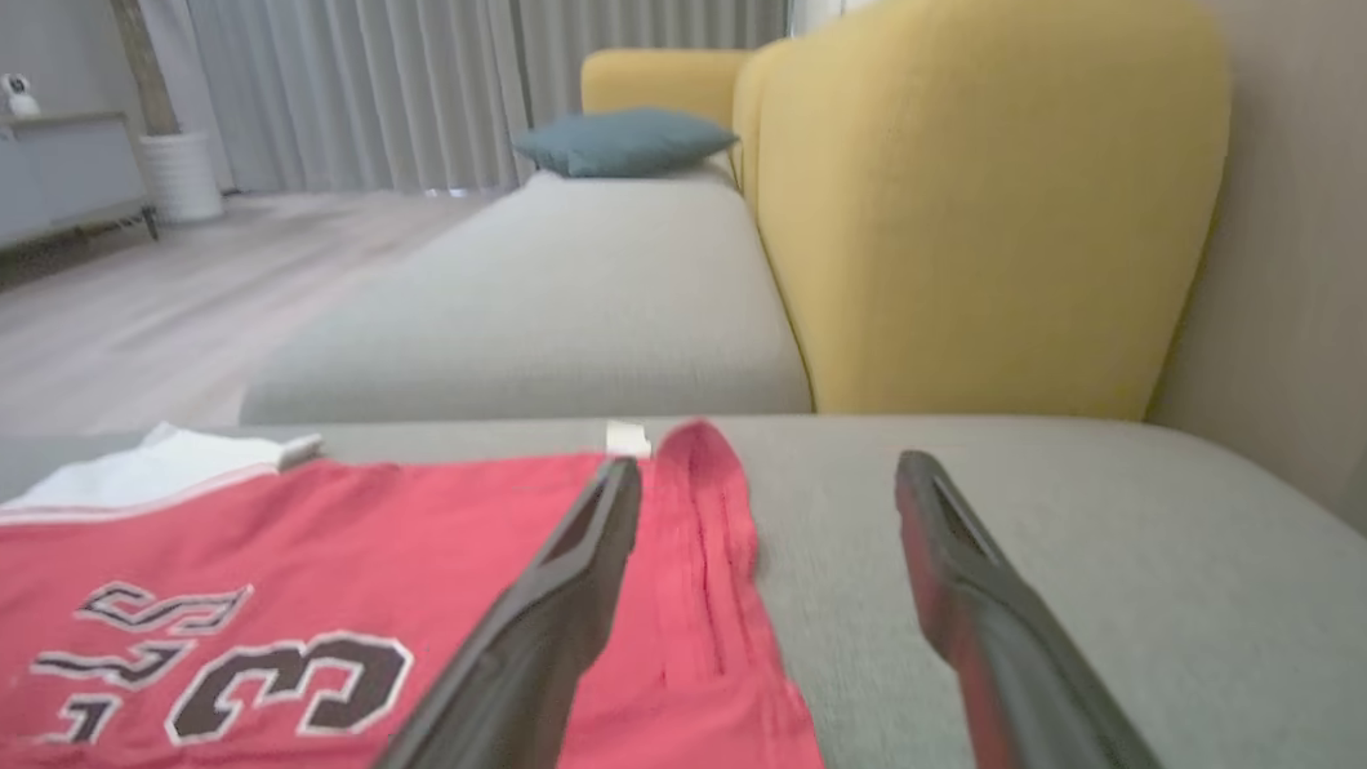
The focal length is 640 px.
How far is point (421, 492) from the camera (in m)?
0.34
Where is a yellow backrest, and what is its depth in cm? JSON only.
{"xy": [985, 170], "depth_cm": 47.9}
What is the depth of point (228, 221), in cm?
279.7
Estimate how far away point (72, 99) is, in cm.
237.9
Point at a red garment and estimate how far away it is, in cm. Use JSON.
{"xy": [218, 635], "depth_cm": 25.2}
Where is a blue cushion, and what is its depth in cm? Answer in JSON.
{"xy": [636, 142], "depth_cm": 158.2}
